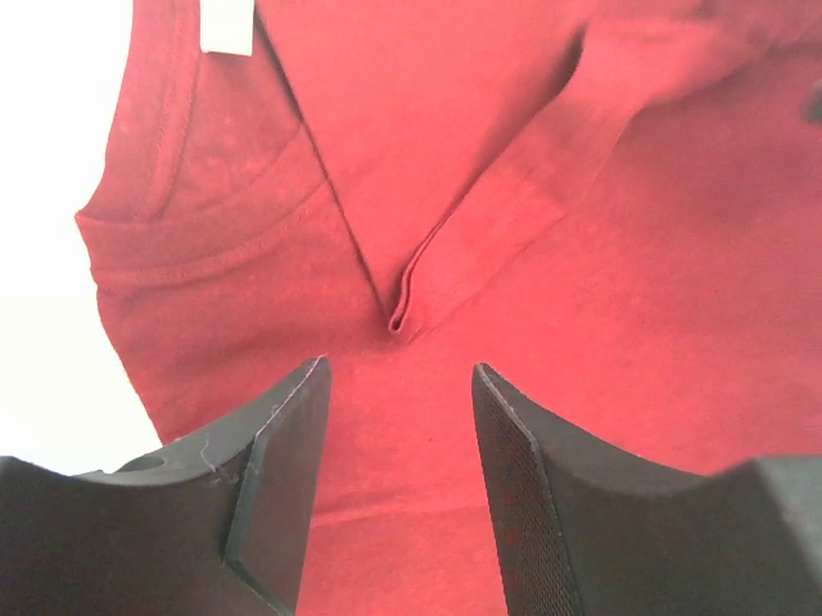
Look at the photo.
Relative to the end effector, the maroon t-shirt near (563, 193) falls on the right.
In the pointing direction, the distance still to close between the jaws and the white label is 4.5 inches.
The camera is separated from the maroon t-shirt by 8.7 inches.
